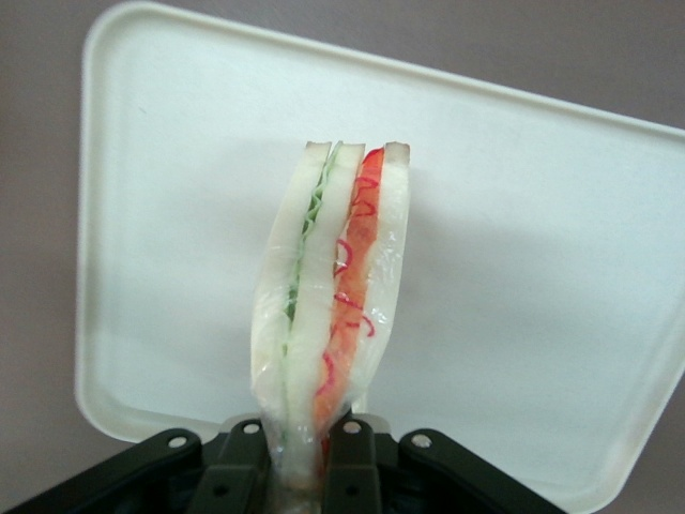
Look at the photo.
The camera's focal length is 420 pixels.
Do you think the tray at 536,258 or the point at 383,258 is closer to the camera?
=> It's the point at 383,258.
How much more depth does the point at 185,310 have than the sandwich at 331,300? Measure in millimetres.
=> Looks like 131 millimeters.
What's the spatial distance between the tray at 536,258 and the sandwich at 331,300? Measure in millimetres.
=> Roughly 170 millimeters in a straight line.
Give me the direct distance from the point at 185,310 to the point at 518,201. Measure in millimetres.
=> I'd say 214 millimeters.
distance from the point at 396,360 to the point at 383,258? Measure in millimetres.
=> My estimate is 149 millimeters.
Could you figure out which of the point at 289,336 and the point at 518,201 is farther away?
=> the point at 518,201
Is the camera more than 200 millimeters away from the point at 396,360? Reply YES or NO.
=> YES
